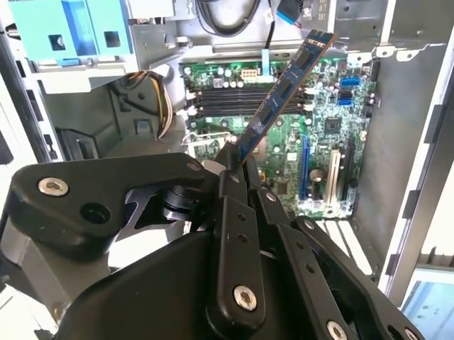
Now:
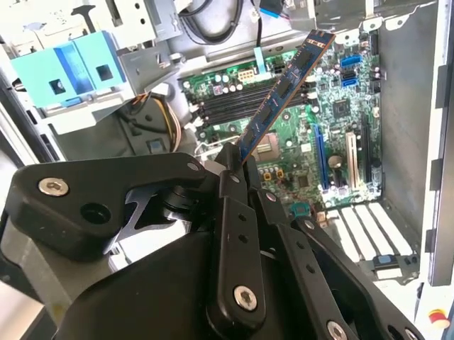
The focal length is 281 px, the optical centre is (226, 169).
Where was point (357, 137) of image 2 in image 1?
[341, 156]
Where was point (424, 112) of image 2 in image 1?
[411, 144]
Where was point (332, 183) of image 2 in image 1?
[309, 196]
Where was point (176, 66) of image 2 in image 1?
[181, 50]
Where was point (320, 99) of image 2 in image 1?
[314, 112]
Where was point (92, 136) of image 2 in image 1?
[81, 103]
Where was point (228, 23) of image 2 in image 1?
[240, 18]
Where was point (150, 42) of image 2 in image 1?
[160, 19]
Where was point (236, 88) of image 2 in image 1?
[236, 85]
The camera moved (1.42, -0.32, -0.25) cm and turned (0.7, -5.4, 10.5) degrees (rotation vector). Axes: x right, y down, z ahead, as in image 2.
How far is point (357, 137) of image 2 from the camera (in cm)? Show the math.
Same point in image 1: (341, 156)
Lens distortion: small
Without the rotation = (341, 156) rotated by (-0.7, 5.4, -10.5) degrees = (369, 135)
Disparity in x = 369 - 357 = 12 px
Pixels from centre = 369 - 226 = 143 px
Depth = (focal length * move right - pixels from centre * move ahead) / disparity = (281 * 1.42 - 143 * (-0.25)) / 12 = (399.02 - (-35.75)) / 12 = 434.77 / 12 = 36.2 cm
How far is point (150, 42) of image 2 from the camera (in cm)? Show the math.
Same point in image 1: (160, 19)
Lens distortion: small
Without the rotation = (160, 19) rotated by (-0.7, 5.4, -10.5) degrees = (163, 38)
Disparity in x = 163 - 150 = 13 px
Pixels from centre = 163 - 226 = -63 px
Depth = (focal length * move right - pixels from centre * move ahead) / disparity = (281 * 1.42 - (-63) * (-0.25)) / 13 = (399.02 - 15.75) / 13 = 383.27 / 13 = 29.5 cm
